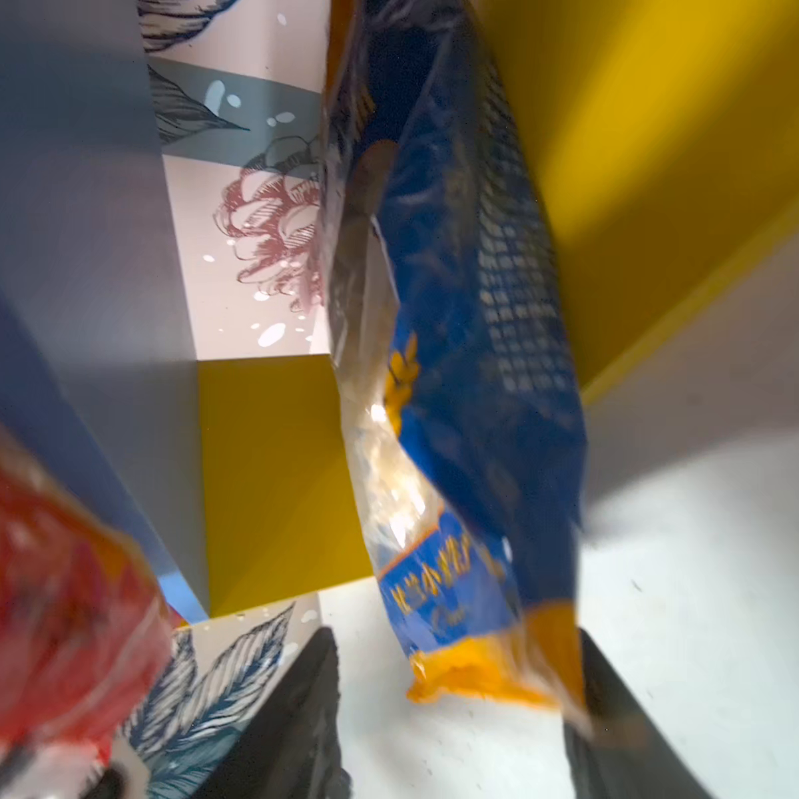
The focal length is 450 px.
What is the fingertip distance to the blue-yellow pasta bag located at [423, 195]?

100 millimeters

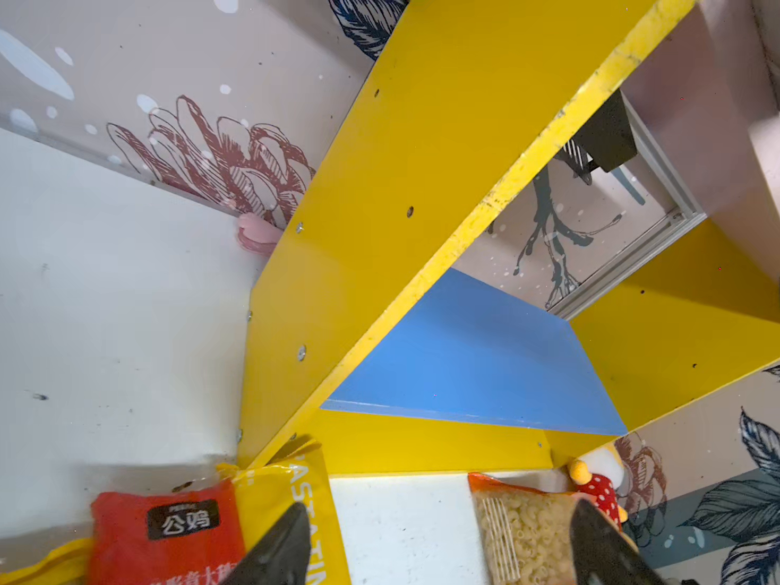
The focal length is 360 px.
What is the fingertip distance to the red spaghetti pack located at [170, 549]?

216 millimeters

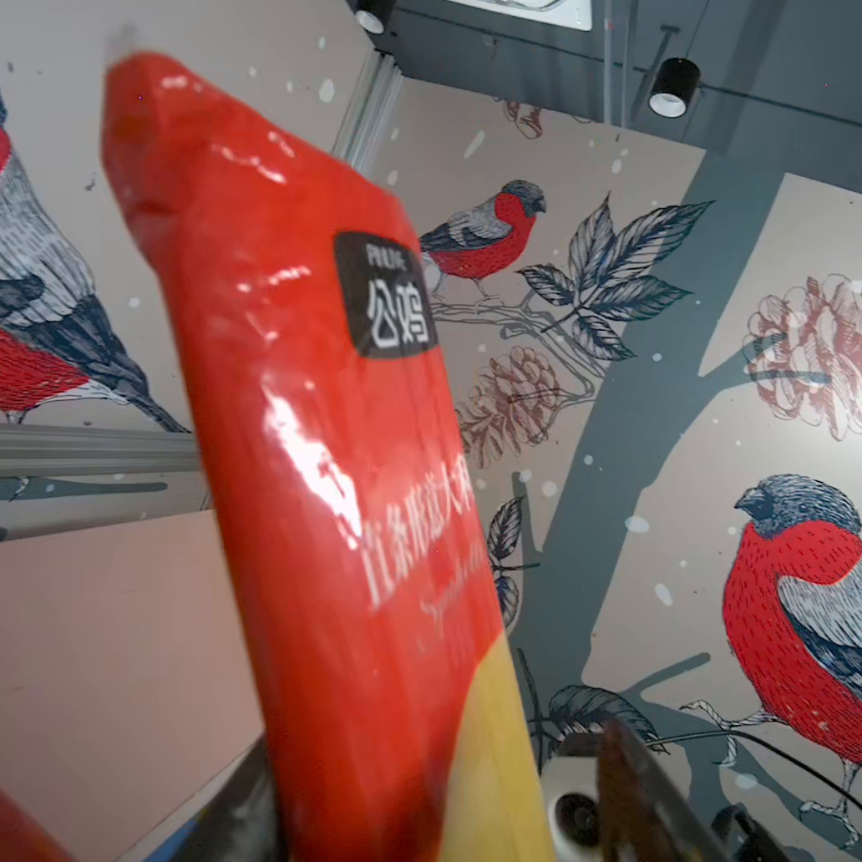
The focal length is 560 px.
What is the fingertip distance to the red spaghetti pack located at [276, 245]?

78 millimeters

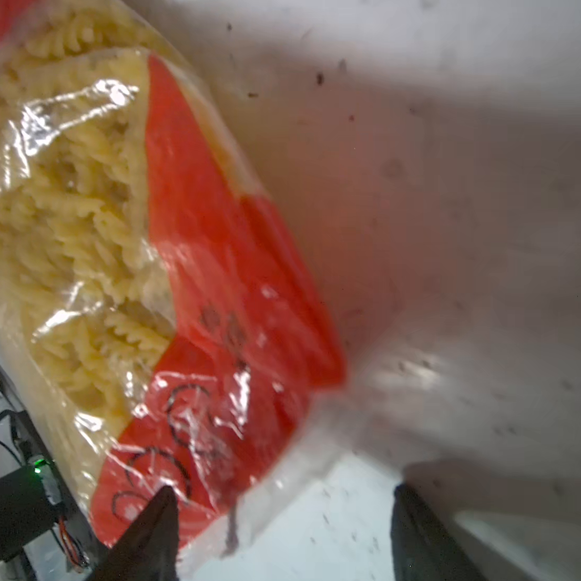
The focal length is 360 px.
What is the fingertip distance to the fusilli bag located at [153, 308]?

60 millimeters

